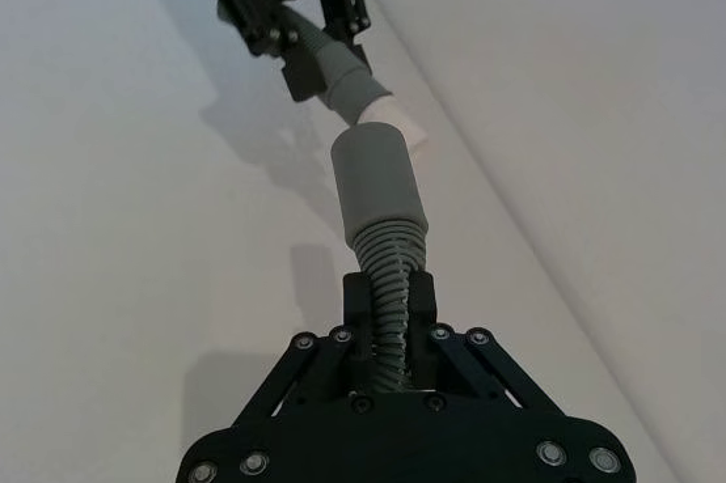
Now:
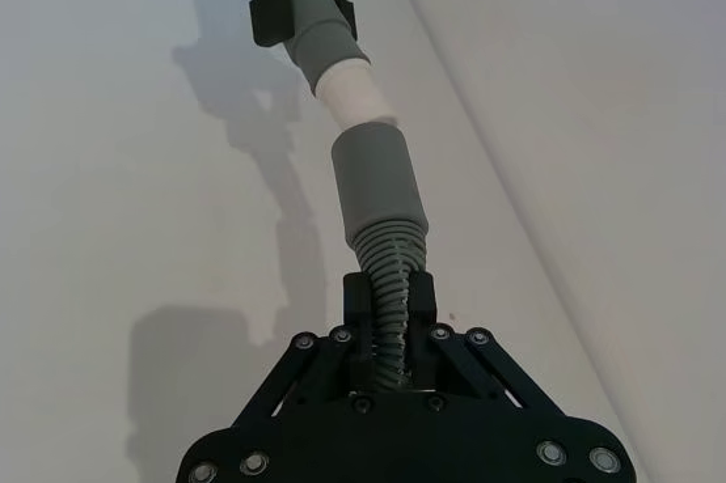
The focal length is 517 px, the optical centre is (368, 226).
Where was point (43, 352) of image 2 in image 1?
[7, 421]
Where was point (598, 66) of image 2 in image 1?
[572, 68]
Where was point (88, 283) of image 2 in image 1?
[54, 344]
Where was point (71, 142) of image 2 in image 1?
[35, 204]
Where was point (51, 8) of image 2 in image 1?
[14, 77]
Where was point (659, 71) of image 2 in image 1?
[633, 65]
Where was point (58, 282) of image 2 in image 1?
[22, 346]
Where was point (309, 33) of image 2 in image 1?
moved
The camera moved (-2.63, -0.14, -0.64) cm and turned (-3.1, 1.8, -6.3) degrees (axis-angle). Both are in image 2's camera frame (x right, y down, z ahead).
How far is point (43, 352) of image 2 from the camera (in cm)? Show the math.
Same point in image 1: (7, 421)
Lens distortion: small
Without the rotation = (7, 421) rotated by (3.1, -1.8, 6.3) degrees = (-29, 352)
Shift in x = -29 - 43 = -72 px
Pixels from centre = -29 - 368 = -397 px
Depth = (focal length * move right - pixels from centre * move ahead) / shift = (517 * (-2.63) - (-397) * (-0.64)) / (-72) = (-1359.71 - 254.08) / (-72) = -1613.79 / (-72) = 22.4 cm
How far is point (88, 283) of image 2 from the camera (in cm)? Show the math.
Same point in image 1: (54, 344)
Lens distortion: small
Without the rotation = (54, 344) rotated by (3.1, -1.8, 6.3) degrees = (25, 281)
Shift in x = 25 - 88 = -63 px
Pixels from centre = 25 - 368 = -343 px
Depth = (focal length * move right - pixels from centre * move ahead) / shift = (517 * (-2.63) - (-343) * (-0.64)) / (-63) = (-1359.71 - 219.52) / (-63) = -1579.23 / (-63) = 25.1 cm
